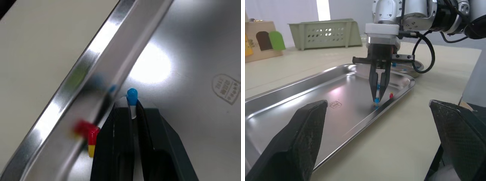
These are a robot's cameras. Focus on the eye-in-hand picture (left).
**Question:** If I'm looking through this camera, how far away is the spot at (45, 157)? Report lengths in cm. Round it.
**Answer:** approximately 8cm

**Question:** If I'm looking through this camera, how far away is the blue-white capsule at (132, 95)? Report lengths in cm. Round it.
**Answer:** approximately 10cm

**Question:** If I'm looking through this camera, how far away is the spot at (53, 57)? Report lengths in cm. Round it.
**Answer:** approximately 11cm

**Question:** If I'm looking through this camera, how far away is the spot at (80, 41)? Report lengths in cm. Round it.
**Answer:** approximately 12cm

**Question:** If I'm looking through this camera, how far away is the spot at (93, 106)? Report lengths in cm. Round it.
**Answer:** approximately 10cm

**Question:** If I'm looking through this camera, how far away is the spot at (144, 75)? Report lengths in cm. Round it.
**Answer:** approximately 11cm

